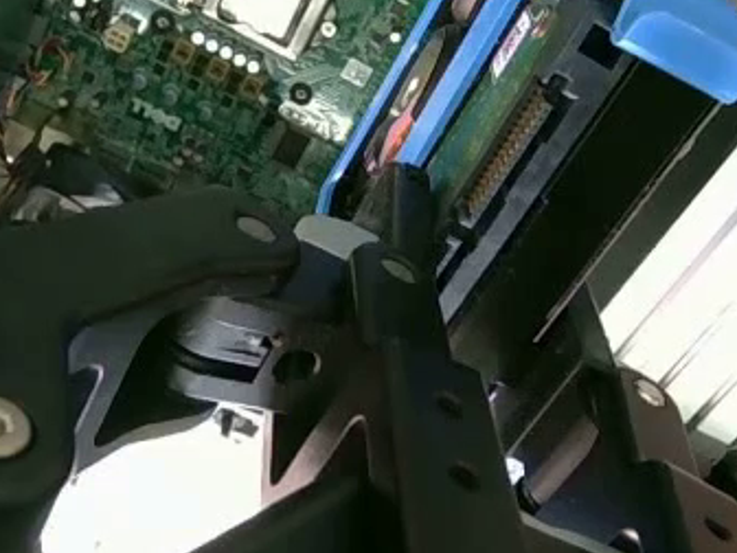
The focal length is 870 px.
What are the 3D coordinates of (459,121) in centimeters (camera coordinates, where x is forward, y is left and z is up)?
(15.8, -1.7, 2.8)

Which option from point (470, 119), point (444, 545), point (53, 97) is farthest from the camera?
point (53, 97)

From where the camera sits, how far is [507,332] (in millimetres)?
140

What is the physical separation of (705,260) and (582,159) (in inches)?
16.47

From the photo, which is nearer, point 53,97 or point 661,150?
point 661,150

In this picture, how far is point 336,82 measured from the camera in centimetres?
44.5

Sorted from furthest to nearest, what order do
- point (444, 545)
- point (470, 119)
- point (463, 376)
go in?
point (470, 119) → point (463, 376) → point (444, 545)

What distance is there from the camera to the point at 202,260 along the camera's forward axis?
0.10 m

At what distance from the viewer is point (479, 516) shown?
79mm

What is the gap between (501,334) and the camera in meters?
0.14

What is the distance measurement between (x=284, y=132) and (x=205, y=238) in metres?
0.36

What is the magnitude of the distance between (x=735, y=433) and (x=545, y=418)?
1.676 feet

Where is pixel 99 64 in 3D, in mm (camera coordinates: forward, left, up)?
(443, 133, 105)

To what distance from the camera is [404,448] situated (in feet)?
0.27

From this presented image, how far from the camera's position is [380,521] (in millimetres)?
79

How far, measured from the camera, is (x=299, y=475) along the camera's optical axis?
4.17 inches

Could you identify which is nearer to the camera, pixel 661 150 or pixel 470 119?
pixel 661 150

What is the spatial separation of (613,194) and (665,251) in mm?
404

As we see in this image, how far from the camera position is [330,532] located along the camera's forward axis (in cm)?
7.9

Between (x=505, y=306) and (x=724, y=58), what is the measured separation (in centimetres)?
4.9

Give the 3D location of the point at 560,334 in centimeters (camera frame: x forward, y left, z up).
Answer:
(13.8, -3.1, -0.9)

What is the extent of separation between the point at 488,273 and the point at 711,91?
42 mm

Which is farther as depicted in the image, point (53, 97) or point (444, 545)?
point (53, 97)
